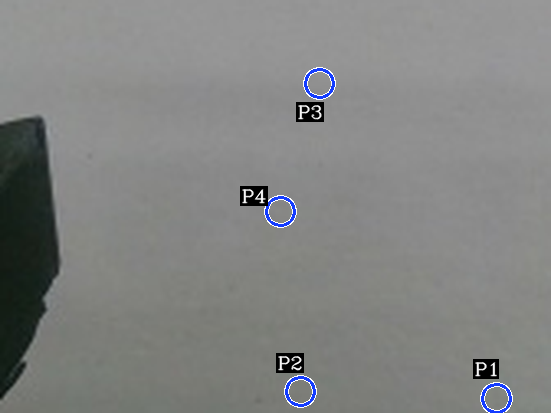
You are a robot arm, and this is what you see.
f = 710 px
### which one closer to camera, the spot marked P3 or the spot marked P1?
The spot marked P1.

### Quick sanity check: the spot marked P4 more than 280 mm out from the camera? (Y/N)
N.

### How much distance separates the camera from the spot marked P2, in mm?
136 mm.

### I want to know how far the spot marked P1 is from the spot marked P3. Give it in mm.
83 mm.

